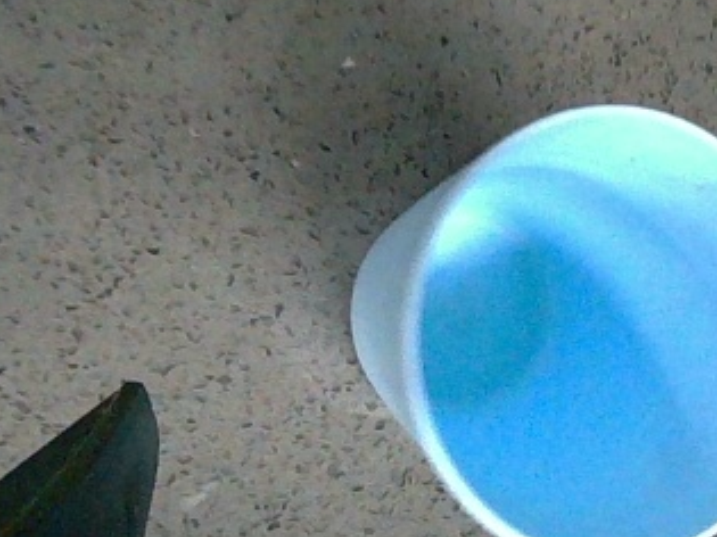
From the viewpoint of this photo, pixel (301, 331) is 8.6 in away.
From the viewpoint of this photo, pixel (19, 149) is 8.2 in away.
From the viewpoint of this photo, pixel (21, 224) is 8.1 in away.
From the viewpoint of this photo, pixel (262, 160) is 8.6 in away.
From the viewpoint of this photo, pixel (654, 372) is 7.2 in away.
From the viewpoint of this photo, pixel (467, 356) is 8.9 in away.
